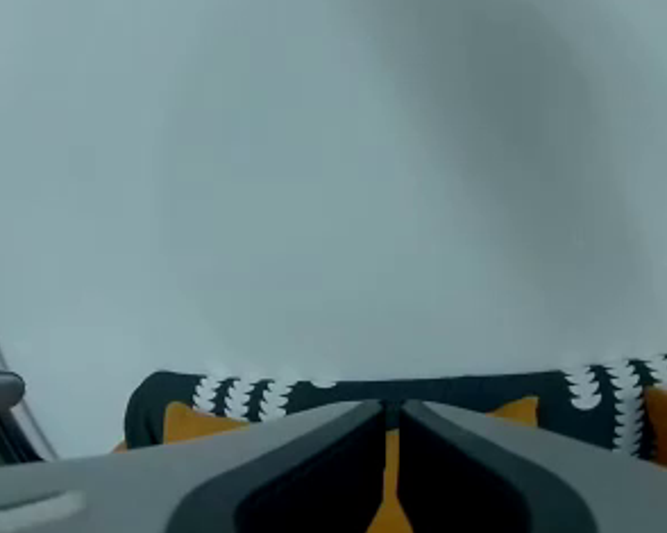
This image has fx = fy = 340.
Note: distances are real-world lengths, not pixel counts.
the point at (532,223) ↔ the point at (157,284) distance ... 0.590 meters
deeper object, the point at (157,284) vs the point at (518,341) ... The point at (157,284)
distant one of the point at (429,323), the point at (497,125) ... The point at (429,323)
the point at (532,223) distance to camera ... 0.380 meters
